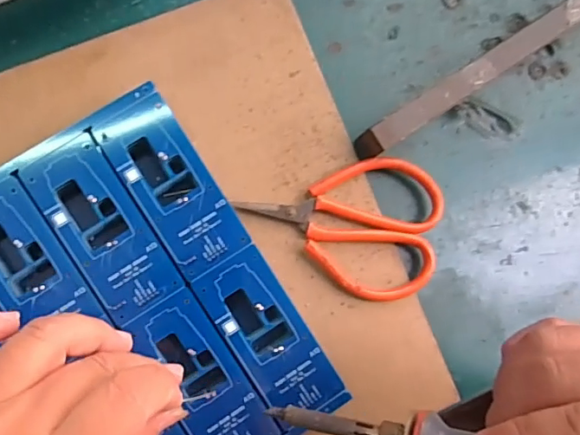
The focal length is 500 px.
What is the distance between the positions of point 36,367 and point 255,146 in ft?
0.54

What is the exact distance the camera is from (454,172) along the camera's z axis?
30.9 centimetres

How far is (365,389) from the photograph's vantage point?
0.897ft

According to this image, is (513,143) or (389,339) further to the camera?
(513,143)

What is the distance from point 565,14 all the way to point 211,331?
266mm

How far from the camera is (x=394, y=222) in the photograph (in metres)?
0.29

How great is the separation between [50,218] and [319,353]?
0.15 metres

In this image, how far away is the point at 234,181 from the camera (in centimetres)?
27.4

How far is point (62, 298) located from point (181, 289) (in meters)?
0.06

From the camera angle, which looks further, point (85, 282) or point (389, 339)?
point (389, 339)

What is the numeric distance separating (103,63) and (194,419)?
19.1 cm

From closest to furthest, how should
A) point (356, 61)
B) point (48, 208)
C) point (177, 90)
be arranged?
1. point (48, 208)
2. point (177, 90)
3. point (356, 61)

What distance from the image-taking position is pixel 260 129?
0.28 m

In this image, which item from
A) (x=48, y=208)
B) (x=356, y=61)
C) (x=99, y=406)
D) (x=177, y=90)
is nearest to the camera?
(x=99, y=406)

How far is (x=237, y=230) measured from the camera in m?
0.25

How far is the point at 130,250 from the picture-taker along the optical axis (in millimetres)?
239

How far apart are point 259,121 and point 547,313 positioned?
0.672ft

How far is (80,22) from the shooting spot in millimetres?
270

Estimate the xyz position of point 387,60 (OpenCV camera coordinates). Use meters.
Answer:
(0.054, -0.089, 0.312)

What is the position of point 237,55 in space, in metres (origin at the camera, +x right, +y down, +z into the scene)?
(-0.030, -0.087, 0.285)

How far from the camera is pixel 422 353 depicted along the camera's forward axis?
286mm

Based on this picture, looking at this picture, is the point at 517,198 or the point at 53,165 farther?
the point at 517,198

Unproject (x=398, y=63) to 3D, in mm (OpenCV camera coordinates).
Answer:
(61, -87, 313)
